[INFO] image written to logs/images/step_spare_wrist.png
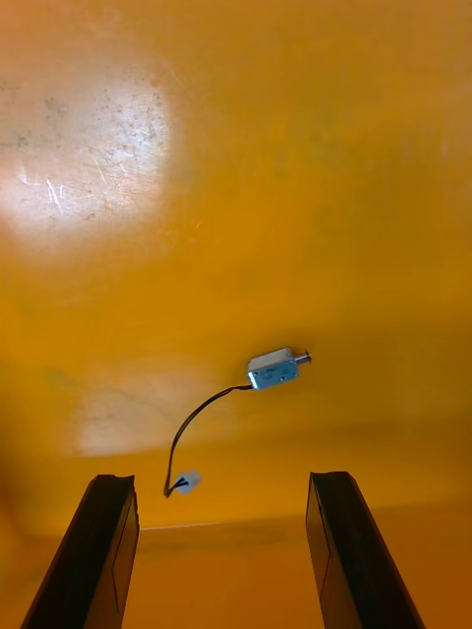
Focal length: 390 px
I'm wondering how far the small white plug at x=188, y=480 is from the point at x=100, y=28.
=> ~19.8 cm
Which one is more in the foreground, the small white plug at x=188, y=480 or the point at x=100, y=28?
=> the point at x=100, y=28
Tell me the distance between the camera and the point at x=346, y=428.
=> ~18.4 cm
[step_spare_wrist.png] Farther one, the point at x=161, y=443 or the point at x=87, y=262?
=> the point at x=161, y=443
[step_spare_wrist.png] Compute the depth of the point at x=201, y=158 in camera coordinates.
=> ~14.6 cm
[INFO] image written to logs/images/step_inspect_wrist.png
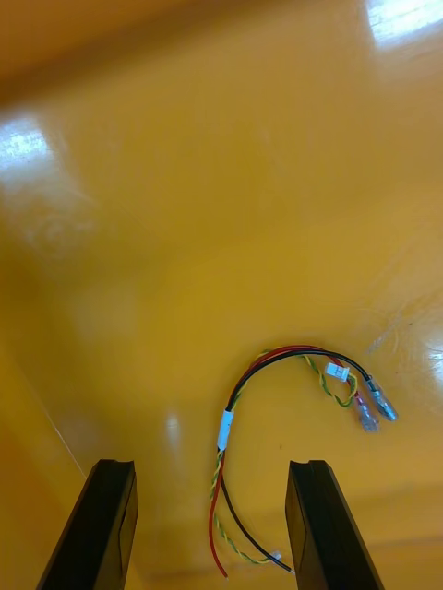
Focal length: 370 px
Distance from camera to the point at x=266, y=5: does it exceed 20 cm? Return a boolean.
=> false
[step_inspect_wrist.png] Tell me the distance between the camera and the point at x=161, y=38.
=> ~11.5 cm
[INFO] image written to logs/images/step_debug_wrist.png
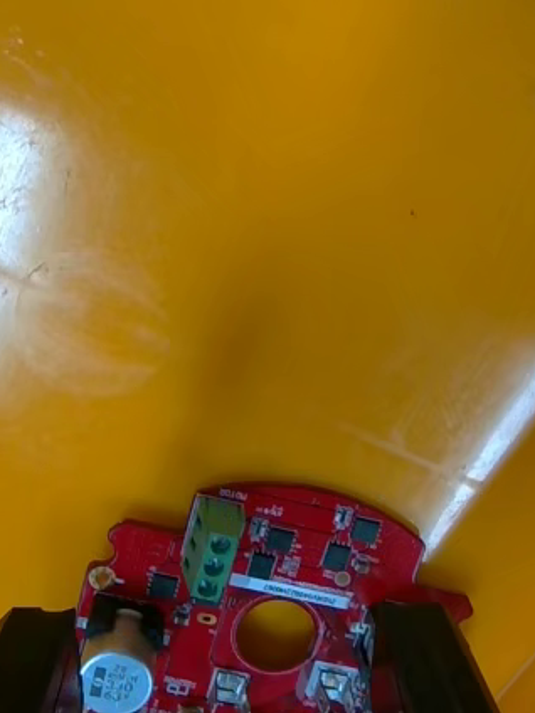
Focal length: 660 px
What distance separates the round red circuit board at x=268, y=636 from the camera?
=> ~15.9 cm
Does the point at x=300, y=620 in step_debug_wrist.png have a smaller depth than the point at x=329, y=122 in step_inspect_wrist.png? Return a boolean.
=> false
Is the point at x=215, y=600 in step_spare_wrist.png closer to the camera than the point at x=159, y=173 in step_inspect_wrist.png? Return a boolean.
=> false
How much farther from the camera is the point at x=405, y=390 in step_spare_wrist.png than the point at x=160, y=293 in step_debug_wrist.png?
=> 4.6 cm
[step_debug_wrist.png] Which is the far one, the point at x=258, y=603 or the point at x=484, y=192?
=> the point at x=258, y=603
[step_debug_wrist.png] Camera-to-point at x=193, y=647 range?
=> ~15.5 cm
